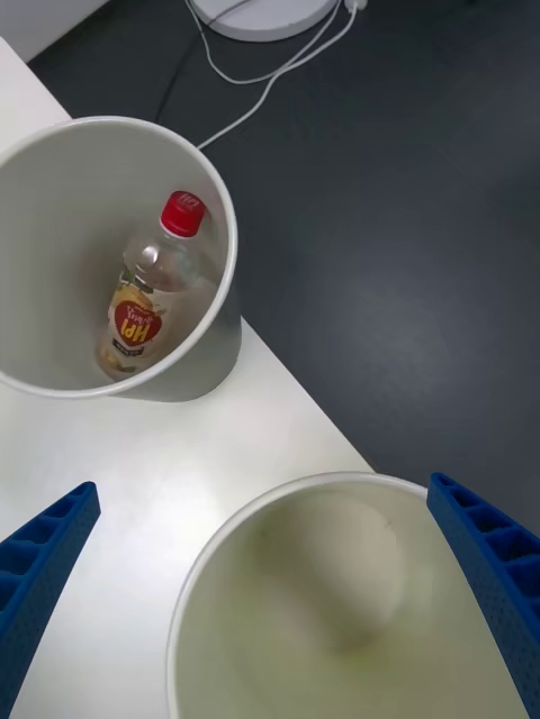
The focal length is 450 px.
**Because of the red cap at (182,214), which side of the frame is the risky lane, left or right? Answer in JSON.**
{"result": "left"}

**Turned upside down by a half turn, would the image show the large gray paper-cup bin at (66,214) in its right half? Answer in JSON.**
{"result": "yes"}

